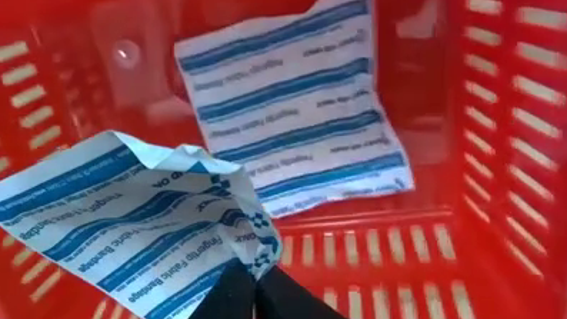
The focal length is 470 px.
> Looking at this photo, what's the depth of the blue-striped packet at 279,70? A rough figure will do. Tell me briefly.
Maybe 135 millimetres.
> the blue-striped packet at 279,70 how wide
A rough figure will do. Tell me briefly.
Approximately 53 millimetres.
